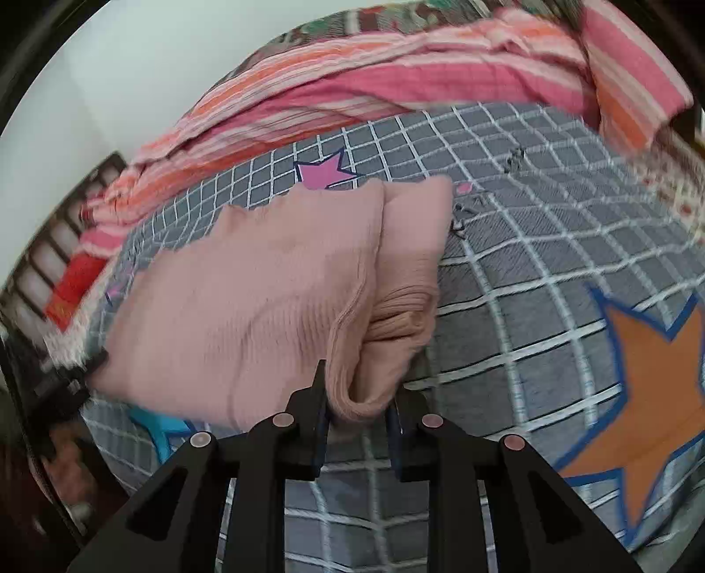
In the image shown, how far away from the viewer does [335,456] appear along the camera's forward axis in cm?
13.5

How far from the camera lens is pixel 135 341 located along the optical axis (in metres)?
0.203

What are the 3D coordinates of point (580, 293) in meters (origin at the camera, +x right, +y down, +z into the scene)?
(0.136, -0.004, 0.124)

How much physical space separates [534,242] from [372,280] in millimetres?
124

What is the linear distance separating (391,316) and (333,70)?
17.48 inches

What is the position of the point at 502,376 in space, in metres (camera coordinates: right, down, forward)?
(0.074, 0.039, 0.121)

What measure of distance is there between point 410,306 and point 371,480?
9.6cm

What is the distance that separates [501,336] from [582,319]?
5.4 centimetres

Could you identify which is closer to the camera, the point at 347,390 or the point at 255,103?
the point at 347,390

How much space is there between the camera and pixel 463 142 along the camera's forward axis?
11.20 inches

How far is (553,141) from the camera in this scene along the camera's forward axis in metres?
0.233

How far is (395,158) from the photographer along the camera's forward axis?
316 millimetres

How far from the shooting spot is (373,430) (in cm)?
13.4

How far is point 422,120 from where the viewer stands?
328 millimetres

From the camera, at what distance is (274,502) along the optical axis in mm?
48

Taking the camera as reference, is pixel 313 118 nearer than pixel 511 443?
No

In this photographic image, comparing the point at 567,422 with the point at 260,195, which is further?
the point at 260,195
